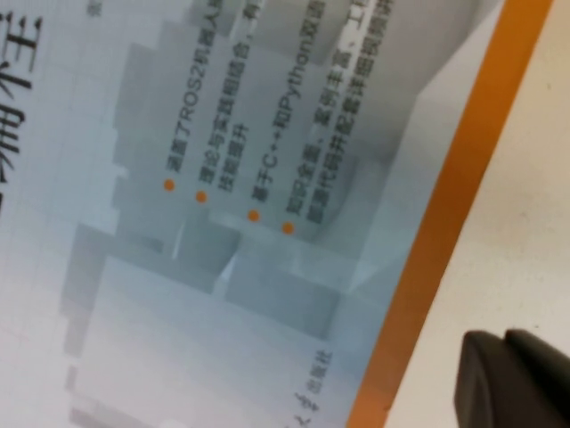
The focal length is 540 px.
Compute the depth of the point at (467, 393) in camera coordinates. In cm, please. The depth is 11.1 cm.
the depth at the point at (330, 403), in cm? About 14.6 cm.
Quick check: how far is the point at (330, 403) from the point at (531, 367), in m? Straight line: 0.062 m.
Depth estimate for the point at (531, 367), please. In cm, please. It's roughly 9.7 cm from the lens.
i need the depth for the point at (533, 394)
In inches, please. Estimated at 3.5 in.
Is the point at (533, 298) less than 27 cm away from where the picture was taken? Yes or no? Yes.
